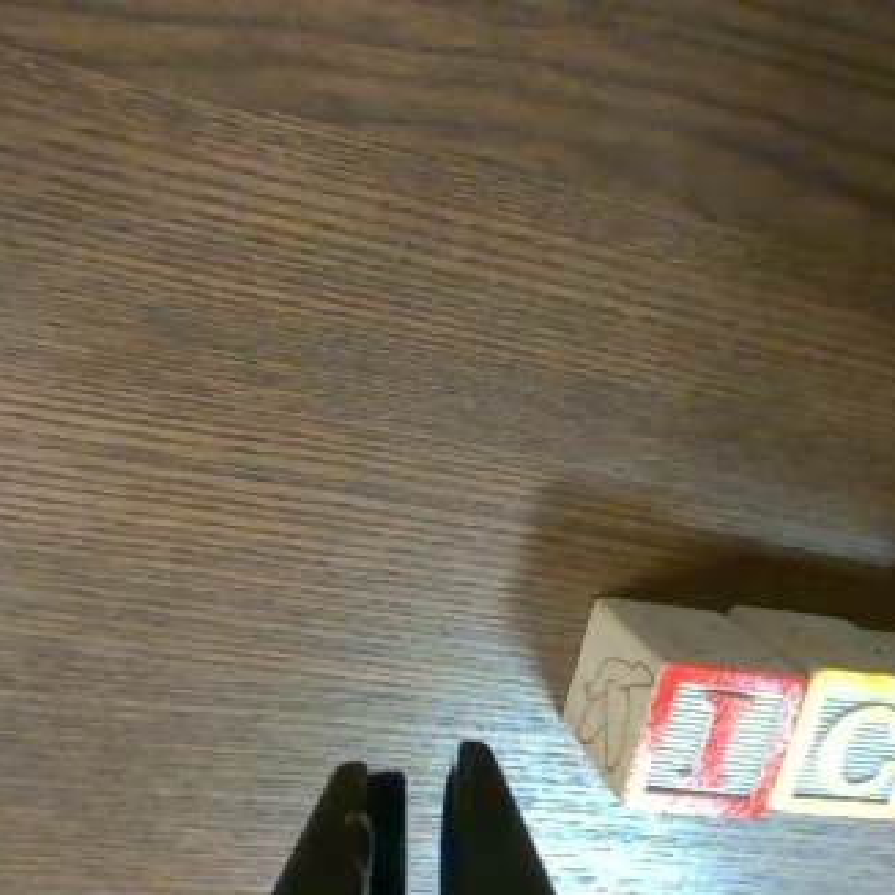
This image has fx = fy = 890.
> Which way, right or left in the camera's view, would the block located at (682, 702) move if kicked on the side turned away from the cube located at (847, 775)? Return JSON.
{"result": "right"}
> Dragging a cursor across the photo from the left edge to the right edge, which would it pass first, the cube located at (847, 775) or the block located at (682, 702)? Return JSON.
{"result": "the block"}
